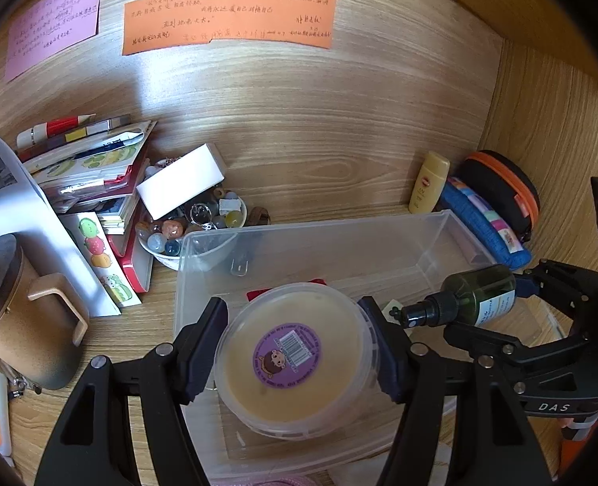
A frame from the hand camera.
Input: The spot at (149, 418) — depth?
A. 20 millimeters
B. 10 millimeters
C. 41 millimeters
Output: C
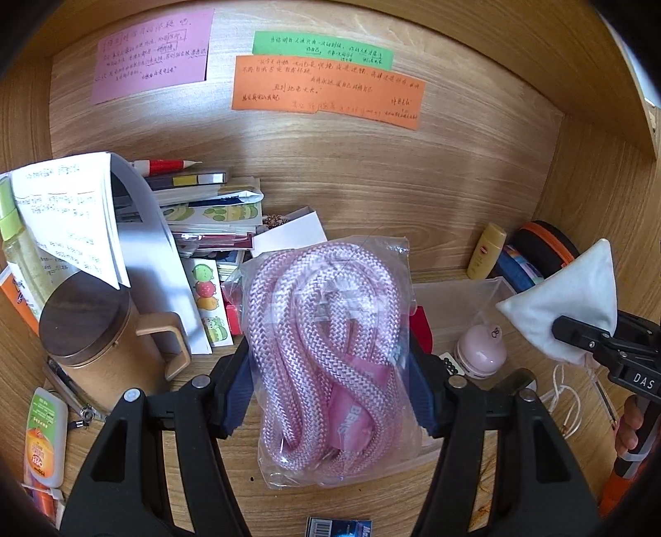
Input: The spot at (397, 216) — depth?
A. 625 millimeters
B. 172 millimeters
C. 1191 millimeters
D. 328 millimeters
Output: D
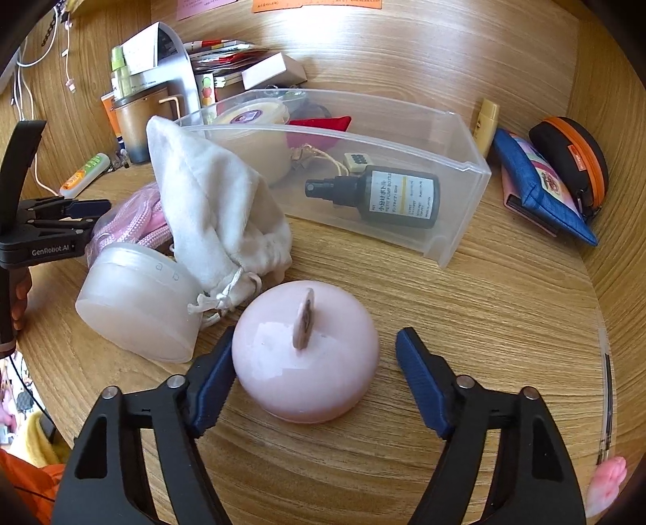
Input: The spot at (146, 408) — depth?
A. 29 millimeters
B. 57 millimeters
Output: B
